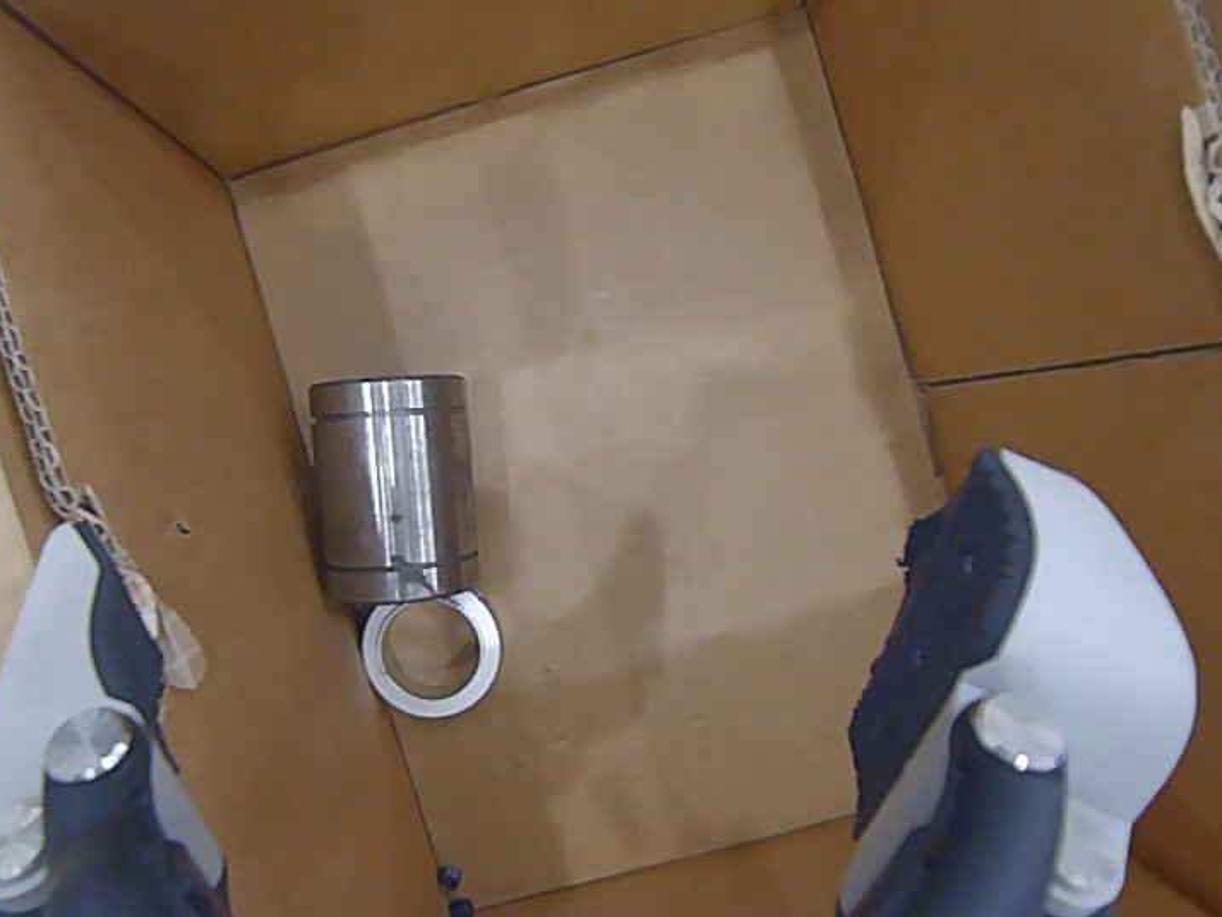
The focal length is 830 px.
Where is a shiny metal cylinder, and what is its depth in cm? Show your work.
Location: (393, 448)
Edge pixels: (387, 379), (402, 601)
Apparent span = sqrt((402 - 387)^2 + (601 - 379)^2) = 223 px
Real span: about 6.8 cm
Depth = focal length * real span / apparent span = 830 * 6.8 / 223 = 25.3 cm
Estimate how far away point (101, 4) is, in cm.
18.1
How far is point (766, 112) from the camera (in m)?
0.289
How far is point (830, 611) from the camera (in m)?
0.298
